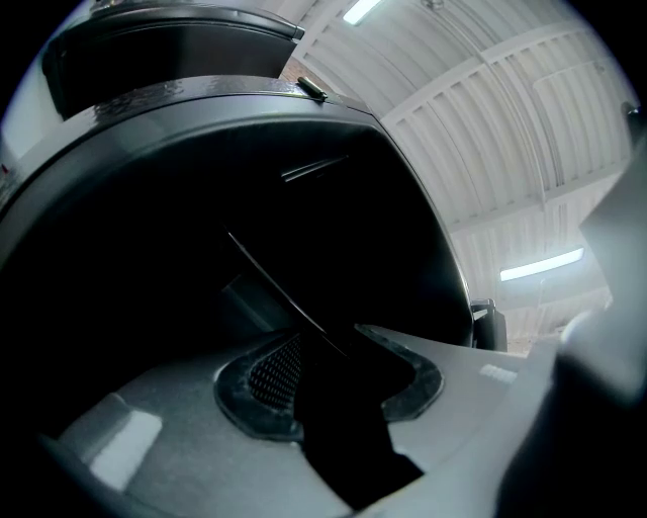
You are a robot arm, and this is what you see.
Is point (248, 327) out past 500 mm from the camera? No
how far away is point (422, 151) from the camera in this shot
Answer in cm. 133.9 cm
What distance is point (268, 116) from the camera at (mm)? 42 mm
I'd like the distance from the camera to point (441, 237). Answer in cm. 14.6 cm
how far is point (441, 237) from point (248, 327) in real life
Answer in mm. 354 mm
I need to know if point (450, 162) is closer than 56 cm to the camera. No
